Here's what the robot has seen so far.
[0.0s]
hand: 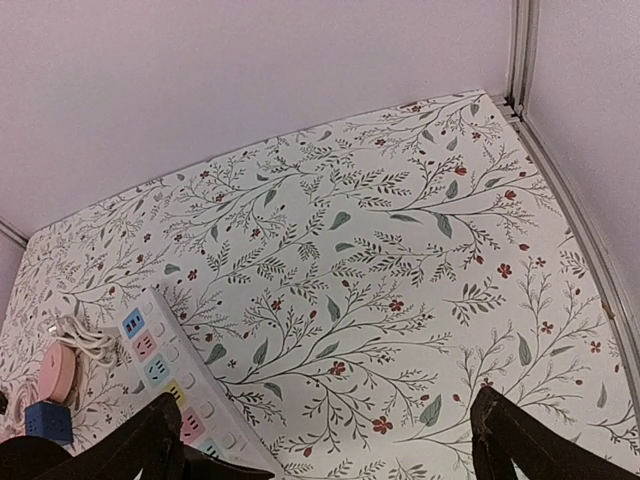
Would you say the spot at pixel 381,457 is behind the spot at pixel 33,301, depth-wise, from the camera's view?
No
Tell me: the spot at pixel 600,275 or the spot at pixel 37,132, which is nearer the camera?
The spot at pixel 600,275
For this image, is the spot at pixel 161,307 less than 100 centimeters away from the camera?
Yes
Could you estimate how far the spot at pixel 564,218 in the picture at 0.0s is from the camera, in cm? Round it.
Roughly 34 centimeters
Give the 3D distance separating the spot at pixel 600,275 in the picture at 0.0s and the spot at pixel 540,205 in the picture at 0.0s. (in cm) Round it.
Roughly 12 centimeters
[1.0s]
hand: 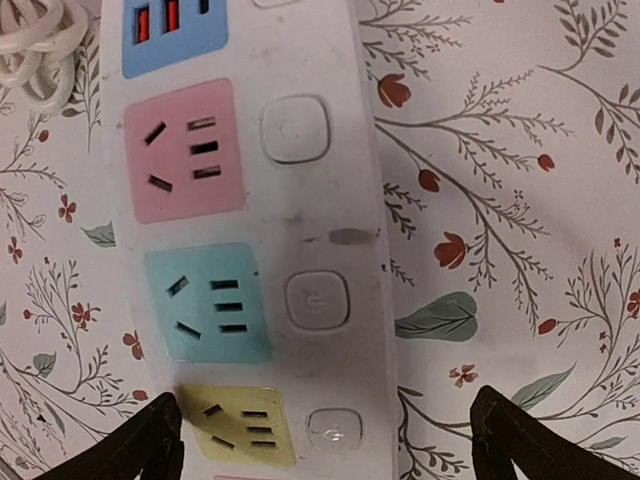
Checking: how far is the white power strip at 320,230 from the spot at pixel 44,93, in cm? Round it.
Roughly 15 centimeters
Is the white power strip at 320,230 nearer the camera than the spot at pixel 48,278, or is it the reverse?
The white power strip at 320,230
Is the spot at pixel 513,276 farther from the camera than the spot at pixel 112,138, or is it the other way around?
The spot at pixel 513,276
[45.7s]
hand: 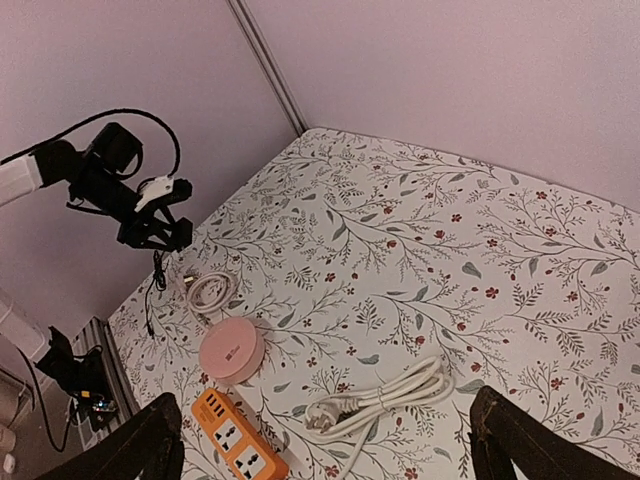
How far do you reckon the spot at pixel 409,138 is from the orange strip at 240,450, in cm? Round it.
Roughly 61 centimeters
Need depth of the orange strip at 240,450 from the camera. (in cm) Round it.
Roughly 34 centimeters
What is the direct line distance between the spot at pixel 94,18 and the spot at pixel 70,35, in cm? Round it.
Roughly 6 centimeters
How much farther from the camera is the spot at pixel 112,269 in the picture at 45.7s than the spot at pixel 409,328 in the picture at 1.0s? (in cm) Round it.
59 centimeters
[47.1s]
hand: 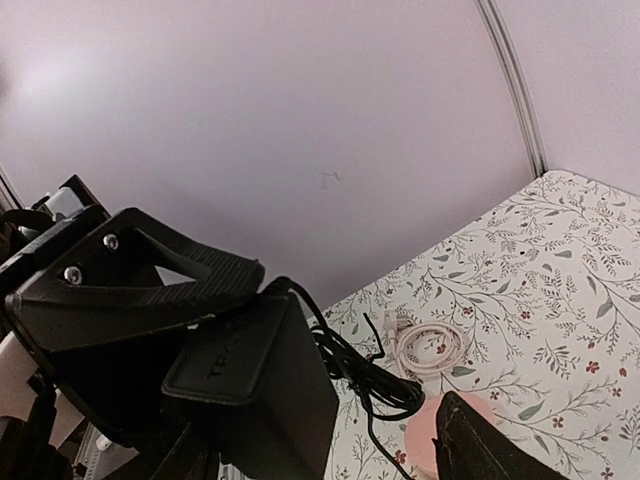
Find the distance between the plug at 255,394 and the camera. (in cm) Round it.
Roughly 6 centimeters
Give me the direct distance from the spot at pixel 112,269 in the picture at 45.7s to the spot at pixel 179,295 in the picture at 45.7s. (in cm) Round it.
Roughly 23 centimeters
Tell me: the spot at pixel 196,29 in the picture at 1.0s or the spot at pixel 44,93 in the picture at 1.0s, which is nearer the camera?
The spot at pixel 196,29 in the picture at 1.0s
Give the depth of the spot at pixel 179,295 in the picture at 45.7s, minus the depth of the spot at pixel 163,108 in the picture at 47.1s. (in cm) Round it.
11 centimeters
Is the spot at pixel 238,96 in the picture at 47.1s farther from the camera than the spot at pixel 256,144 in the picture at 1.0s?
Yes
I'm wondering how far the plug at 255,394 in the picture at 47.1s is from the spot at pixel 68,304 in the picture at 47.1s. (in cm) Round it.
Roughly 7 centimeters
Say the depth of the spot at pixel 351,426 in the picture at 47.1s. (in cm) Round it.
Roughly 40 centimeters
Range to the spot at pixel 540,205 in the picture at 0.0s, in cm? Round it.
Roughly 36 centimeters
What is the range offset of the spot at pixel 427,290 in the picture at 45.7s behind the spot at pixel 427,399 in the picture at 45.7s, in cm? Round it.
Roughly 10 centimeters
